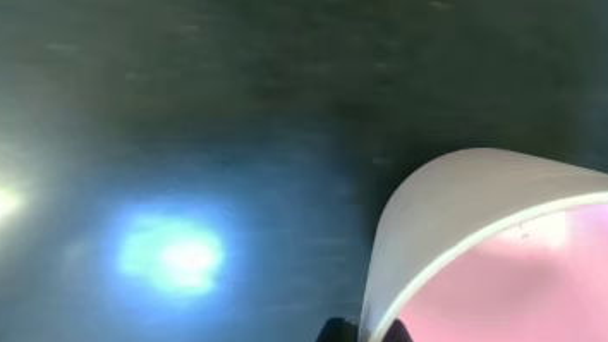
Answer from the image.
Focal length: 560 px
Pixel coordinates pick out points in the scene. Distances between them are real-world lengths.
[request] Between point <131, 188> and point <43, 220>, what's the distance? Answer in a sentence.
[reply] I'd say 23mm.
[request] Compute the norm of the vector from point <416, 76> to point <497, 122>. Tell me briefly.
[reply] Around 31mm.
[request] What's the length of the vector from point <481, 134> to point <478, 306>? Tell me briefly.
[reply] Close to 51mm.
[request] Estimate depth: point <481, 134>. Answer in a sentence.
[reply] I'd estimate 166mm.
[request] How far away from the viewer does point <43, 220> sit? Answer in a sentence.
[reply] Its depth is about 147mm.
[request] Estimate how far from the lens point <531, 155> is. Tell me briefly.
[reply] About 156mm.
